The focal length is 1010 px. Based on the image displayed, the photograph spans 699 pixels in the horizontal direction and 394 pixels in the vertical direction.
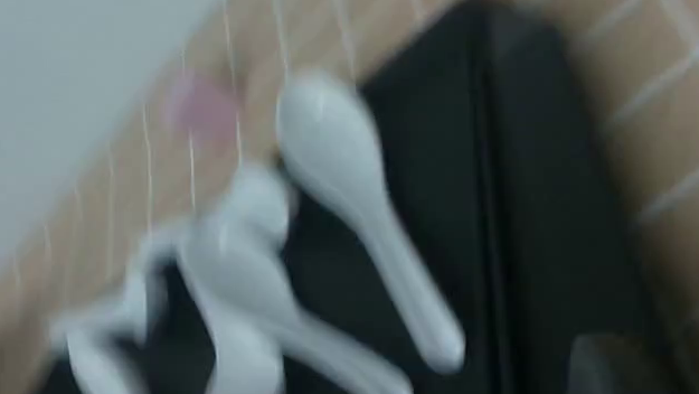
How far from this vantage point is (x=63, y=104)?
2.374 feet

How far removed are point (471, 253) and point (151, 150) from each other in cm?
33.0

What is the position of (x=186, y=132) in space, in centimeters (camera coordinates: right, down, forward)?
(-10.1, -4.0, 61.8)

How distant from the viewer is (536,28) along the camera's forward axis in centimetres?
36.3

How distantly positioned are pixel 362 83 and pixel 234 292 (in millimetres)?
111

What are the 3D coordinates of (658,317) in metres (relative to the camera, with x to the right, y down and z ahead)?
(0.084, 0.033, 0.287)

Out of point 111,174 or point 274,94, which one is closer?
point 274,94

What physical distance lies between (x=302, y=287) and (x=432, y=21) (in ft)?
0.42

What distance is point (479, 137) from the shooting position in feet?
1.30

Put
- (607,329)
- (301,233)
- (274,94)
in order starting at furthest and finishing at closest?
1. (274,94)
2. (301,233)
3. (607,329)

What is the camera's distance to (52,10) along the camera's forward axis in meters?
0.67

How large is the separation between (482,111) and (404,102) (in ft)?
0.18

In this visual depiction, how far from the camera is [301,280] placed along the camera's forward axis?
0.46m

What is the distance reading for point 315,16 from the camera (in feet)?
1.80

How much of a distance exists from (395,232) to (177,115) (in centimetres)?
23.8

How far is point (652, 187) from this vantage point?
13.05 inches

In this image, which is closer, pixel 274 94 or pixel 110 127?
pixel 274 94

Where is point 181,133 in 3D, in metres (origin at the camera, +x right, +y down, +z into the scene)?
(-0.105, -0.039, 0.626)

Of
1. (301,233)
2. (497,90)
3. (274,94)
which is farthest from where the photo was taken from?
(274,94)

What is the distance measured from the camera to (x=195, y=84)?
584mm

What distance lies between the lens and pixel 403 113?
1.466 ft

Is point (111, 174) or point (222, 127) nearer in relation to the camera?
point (222, 127)

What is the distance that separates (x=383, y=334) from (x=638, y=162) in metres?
0.12
